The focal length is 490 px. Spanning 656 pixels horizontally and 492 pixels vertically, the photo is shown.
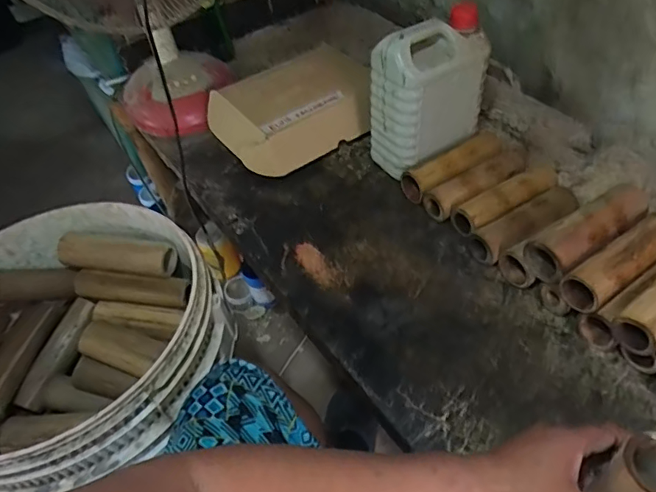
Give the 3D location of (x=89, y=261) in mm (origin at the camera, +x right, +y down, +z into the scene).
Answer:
(-375, 24, 791)

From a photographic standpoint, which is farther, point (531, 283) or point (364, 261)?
point (364, 261)

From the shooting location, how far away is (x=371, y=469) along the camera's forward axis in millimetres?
376

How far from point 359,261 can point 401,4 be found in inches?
32.72

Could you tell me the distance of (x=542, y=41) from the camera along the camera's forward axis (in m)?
0.935

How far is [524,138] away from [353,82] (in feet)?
1.100

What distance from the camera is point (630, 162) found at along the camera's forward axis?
2.785 feet

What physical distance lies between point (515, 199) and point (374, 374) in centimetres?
34.0

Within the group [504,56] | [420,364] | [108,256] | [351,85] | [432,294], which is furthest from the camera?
[504,56]

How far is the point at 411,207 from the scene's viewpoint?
794 millimetres

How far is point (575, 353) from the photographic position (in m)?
0.604

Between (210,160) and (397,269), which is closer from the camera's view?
(397,269)

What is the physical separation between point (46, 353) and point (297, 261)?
420 mm

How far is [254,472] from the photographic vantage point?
35.2 cm

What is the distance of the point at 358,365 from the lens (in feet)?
2.009

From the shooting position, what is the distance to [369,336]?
638 millimetres

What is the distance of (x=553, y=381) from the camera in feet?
1.905

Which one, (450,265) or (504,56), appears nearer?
(450,265)

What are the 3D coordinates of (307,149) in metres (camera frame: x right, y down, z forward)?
(-0.036, -0.170, 0.870)

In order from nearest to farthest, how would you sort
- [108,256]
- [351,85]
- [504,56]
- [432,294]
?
[432,294] → [108,256] → [351,85] → [504,56]

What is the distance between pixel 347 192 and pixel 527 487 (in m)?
0.554

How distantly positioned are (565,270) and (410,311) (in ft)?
0.654

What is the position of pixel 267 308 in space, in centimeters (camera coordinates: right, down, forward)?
(-16.1, 16.9, 133.5)
